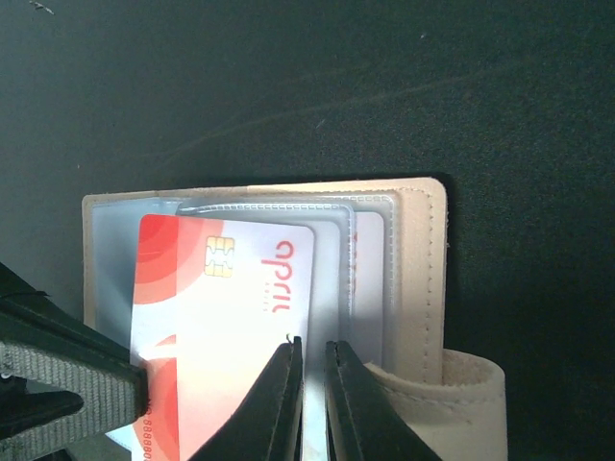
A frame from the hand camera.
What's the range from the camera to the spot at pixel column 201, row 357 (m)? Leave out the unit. 0.106
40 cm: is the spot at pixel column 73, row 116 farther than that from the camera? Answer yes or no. no
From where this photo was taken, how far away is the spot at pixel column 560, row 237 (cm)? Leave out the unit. 7.8
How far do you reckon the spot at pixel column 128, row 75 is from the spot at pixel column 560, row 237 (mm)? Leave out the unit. 179
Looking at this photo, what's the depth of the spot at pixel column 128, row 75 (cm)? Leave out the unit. 17.1
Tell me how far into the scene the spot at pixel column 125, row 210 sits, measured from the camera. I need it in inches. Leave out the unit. 5.6
